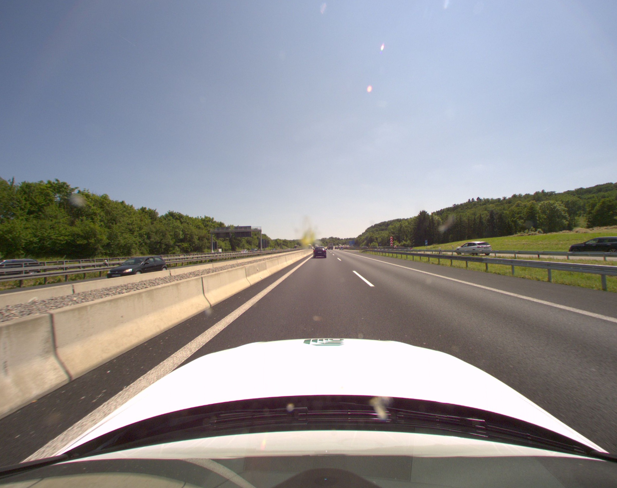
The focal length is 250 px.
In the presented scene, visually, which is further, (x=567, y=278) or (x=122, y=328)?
(x=567, y=278)

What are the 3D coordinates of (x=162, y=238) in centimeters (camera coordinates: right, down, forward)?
(-3485, -138, 6109)

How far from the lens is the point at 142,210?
6473cm

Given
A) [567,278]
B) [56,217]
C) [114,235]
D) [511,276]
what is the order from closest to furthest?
[567,278] → [511,276] → [56,217] → [114,235]

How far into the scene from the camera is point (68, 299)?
506cm

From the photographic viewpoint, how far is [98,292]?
5.72 meters

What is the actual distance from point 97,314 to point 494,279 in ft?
41.8

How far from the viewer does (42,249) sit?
37764 mm

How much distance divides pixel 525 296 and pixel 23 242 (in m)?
51.3

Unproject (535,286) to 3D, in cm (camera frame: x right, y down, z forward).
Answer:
(792, 147, 818)

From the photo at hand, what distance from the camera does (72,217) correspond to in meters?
44.1

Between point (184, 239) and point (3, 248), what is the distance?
132 ft

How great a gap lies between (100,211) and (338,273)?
57110 millimetres

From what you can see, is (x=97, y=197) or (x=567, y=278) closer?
(x=567, y=278)

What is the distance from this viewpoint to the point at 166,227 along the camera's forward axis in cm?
6307

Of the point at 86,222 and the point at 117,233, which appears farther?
the point at 117,233

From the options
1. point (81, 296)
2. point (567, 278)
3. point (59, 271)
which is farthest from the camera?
point (59, 271)

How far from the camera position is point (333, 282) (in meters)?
10.3

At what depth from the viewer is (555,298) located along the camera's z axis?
6.40 metres

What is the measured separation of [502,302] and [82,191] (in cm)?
6528

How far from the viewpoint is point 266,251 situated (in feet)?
264

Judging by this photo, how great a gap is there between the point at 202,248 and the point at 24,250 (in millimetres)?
45703

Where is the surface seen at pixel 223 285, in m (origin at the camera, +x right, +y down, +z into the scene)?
(-2.62, 1.27, 7.81)
